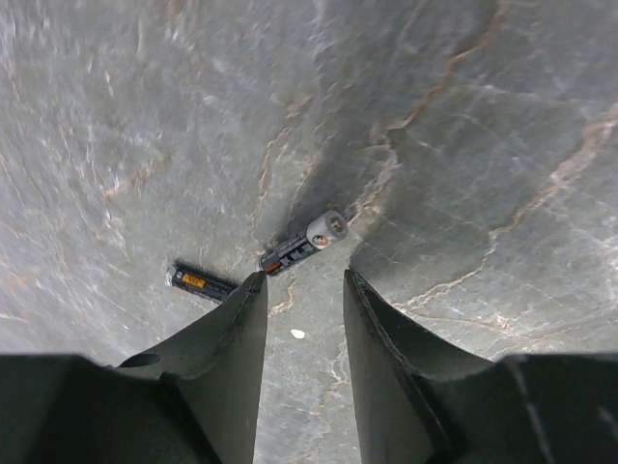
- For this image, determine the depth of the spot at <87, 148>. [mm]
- It's about 162 millimetres away.
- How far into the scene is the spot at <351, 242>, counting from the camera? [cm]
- 14.1 centimetres from the camera.
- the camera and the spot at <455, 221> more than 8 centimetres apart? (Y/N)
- Y
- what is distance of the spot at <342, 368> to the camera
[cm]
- Roughly 19.8 centimetres from the viewpoint.
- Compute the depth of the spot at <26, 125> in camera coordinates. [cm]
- Around 16.8 centimetres.
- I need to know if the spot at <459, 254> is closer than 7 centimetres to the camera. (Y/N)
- N
